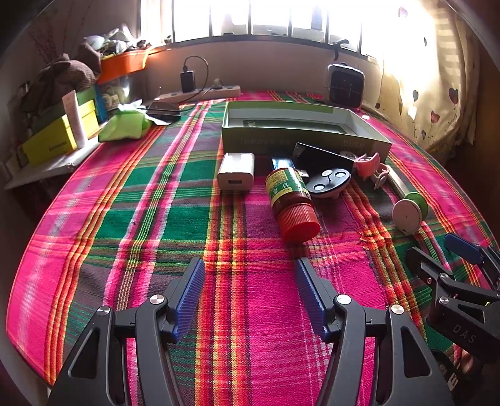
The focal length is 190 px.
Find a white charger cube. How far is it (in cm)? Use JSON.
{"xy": [236, 171], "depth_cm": 16.8}
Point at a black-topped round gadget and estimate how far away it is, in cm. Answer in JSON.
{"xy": [328, 181], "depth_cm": 16.6}
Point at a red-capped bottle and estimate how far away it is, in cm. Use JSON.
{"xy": [290, 203], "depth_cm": 13.1}
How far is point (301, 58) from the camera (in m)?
0.50
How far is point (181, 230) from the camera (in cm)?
14.8
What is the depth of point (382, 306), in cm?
9.8
